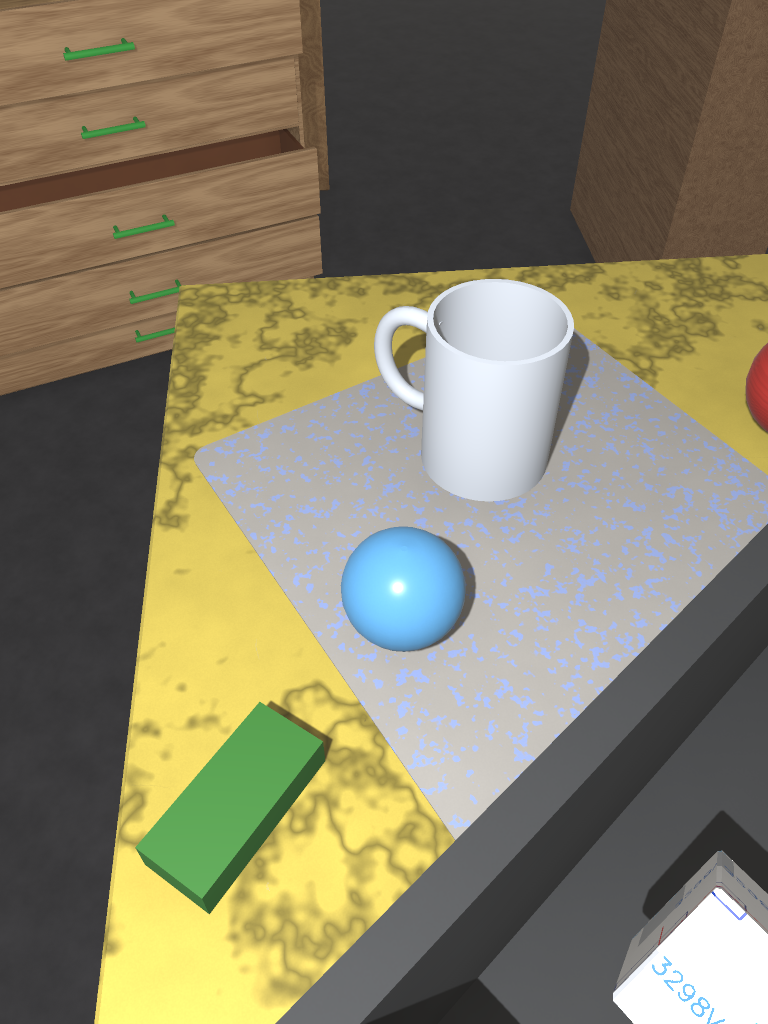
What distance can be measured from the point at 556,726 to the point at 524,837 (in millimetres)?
157

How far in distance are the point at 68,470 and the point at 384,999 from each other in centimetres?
160.9

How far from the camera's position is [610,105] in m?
1.983

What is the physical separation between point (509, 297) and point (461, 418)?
0.243 ft

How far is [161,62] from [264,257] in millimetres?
414

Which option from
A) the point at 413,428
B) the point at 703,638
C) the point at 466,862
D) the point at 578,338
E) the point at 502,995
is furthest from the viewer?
the point at 578,338

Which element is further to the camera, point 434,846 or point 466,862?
point 434,846

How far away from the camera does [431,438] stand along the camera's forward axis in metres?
0.454

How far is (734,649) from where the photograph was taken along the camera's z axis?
1.019ft

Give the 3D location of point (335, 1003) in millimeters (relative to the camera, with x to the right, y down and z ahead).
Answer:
(-11, 113, 195)

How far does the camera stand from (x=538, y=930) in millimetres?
314

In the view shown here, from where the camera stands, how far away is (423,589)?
0.360 meters

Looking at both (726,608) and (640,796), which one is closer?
(726,608)

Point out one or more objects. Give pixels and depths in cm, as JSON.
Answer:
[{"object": "mug", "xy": [480, 398], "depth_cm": 41.1}]

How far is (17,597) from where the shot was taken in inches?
57.53

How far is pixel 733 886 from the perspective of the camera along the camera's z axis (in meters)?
0.193

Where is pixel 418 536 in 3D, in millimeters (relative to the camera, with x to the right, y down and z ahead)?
(15, 11, 374)

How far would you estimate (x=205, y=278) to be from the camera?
1739 mm
